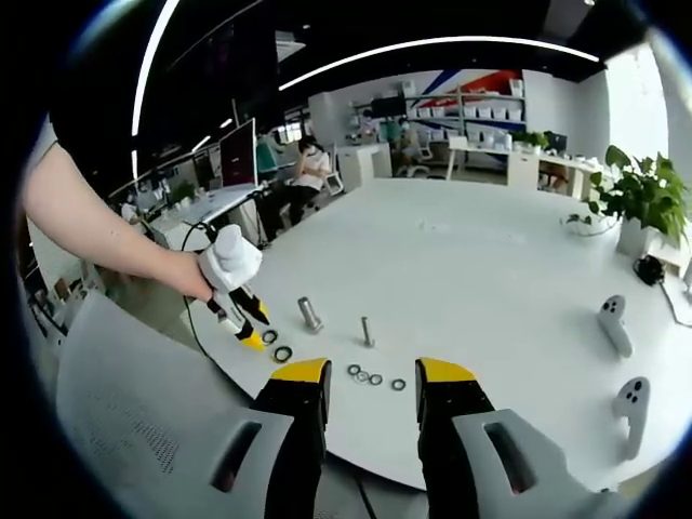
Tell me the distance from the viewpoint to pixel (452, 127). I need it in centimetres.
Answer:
451.0 centimetres
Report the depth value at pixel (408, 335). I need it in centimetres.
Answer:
34.1 centimetres
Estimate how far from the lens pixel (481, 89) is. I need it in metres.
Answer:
3.638 metres
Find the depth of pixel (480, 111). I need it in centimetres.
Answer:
390.9 centimetres
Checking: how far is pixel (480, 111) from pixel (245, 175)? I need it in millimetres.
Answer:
5397 millimetres
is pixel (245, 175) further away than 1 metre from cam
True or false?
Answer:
false
